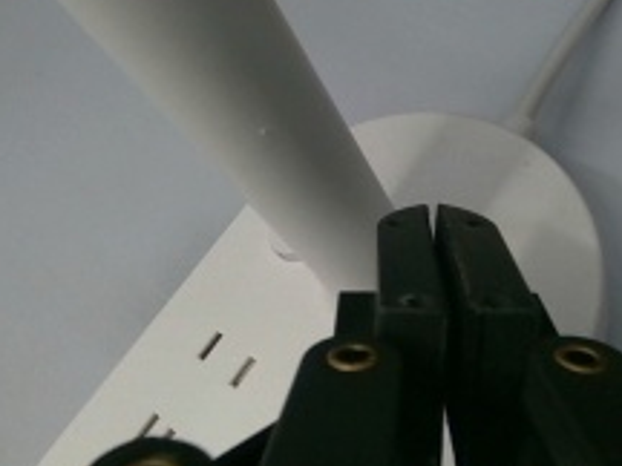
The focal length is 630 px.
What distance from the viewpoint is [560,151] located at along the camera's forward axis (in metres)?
0.179

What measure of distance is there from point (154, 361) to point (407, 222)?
9.4 centimetres

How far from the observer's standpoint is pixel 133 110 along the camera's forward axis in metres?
0.270

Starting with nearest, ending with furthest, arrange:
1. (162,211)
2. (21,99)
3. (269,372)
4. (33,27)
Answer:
(269,372) < (162,211) < (21,99) < (33,27)

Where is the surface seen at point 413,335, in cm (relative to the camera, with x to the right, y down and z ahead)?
(1.2, 1.2, 7.2)

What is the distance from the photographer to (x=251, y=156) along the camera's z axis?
0.307 ft

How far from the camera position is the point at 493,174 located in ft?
0.494

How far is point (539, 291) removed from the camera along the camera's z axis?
5.22 inches

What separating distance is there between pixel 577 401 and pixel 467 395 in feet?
0.050

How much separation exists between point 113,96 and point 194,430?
17.8 centimetres

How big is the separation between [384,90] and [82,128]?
13.9 cm

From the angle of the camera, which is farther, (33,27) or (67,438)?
(33,27)

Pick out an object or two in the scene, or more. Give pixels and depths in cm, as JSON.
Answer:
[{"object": "stem", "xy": [177, 38], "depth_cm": 7.5}]

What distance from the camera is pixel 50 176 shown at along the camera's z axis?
271 millimetres

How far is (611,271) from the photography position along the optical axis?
157 mm

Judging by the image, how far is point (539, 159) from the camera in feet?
0.484

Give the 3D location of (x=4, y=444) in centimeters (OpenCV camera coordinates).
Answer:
(-9.8, 6.8, 21.2)

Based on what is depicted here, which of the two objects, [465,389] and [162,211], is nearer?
[465,389]
